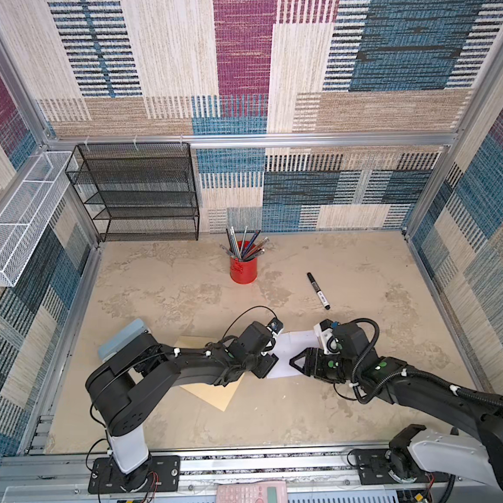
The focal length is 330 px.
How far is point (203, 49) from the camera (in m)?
0.780
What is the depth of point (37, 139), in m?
0.921
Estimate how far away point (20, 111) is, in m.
0.855
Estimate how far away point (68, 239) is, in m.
1.098
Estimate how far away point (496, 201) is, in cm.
84.1
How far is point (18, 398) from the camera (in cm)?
83.0
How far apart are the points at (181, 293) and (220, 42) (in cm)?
69.7
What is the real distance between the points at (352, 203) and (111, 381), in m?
0.997
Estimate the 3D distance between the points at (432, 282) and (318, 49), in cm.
82.4
